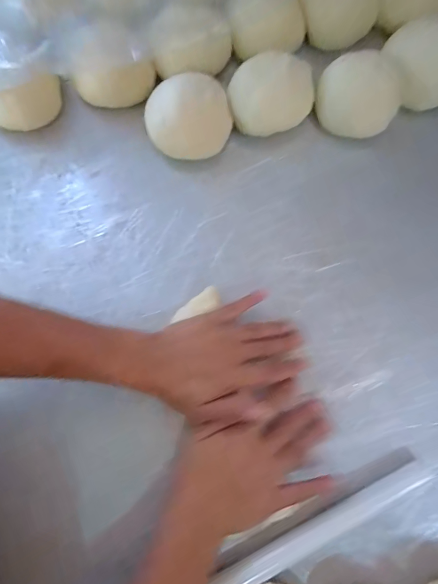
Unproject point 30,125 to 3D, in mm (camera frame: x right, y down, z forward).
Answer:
(-225, -199, 432)

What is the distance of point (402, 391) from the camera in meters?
0.36

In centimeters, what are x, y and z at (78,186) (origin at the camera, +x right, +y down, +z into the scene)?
(-16.4, -12.3, 42.2)

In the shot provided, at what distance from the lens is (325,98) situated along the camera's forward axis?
41.0cm

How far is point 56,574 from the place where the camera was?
13.18 inches

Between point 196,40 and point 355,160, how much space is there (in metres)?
0.22

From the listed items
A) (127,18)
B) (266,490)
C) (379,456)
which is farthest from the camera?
(127,18)

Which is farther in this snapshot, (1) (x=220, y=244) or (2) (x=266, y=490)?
(1) (x=220, y=244)

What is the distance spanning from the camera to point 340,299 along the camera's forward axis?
15.25 inches

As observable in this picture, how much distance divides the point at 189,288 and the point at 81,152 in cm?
21.6

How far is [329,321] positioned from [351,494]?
164 millimetres

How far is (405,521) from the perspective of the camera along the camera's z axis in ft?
1.11

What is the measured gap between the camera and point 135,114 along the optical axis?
43.8 centimetres

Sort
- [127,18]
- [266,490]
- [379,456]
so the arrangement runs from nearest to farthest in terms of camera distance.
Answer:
[266,490] < [379,456] < [127,18]

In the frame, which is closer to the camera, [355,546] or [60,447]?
[355,546]

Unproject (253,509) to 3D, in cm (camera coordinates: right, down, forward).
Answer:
(3.0, 18.7, 31.1)

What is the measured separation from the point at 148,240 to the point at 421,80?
1.190 ft

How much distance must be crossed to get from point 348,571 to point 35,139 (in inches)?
22.40

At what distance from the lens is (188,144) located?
0.41 metres

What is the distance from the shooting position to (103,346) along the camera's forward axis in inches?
12.38

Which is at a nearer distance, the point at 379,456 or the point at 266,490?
the point at 266,490

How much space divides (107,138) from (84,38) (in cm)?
9.9

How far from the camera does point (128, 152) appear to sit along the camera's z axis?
0.43m
